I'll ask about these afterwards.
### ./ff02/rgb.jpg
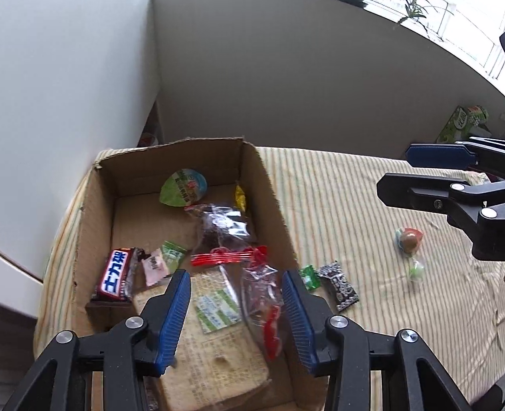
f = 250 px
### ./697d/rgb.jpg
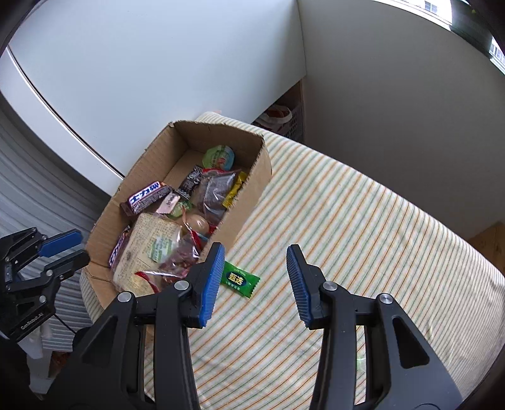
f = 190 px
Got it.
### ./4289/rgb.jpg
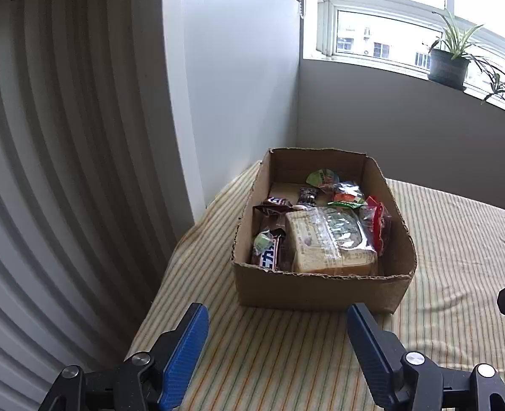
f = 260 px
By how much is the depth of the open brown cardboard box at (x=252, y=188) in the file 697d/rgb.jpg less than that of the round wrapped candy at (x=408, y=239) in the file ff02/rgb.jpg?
2.3 inches
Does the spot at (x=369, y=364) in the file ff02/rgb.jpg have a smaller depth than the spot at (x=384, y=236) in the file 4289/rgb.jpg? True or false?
true
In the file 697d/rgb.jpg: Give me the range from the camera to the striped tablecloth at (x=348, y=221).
approximately 7.6 inches
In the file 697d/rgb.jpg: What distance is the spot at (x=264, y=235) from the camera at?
approximately 8.3 inches
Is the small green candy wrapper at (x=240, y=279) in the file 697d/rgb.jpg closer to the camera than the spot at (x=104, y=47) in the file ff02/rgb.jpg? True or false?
true
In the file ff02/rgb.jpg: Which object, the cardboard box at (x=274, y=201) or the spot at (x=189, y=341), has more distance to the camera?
the cardboard box at (x=274, y=201)
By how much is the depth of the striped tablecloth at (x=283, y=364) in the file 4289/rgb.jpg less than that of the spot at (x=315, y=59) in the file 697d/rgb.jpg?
11.3 inches
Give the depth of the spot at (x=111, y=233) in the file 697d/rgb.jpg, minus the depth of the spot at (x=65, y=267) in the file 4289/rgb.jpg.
-1.9 inches
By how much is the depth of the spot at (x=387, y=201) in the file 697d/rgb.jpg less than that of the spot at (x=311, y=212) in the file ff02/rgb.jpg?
3.5 inches
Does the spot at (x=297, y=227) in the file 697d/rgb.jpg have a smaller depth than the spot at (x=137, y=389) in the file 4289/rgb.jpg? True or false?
false
